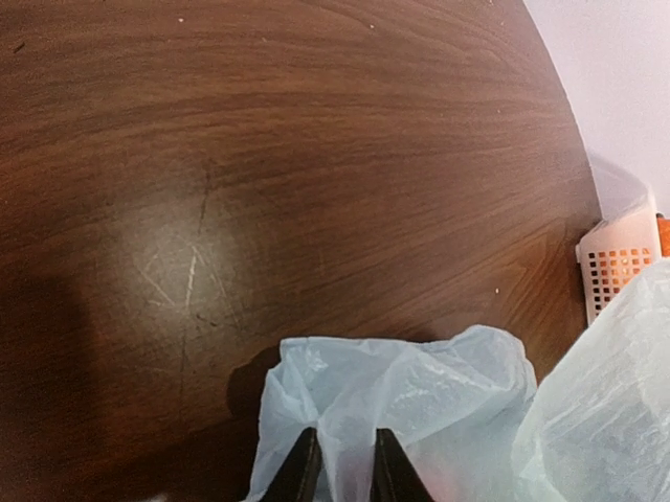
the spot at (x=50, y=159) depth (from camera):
8.3cm.
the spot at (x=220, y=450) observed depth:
10.8cm.
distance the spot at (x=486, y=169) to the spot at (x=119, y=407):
25.5cm.
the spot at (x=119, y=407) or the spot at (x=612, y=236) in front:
The spot at (x=119, y=407).
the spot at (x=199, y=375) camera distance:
10.8cm.
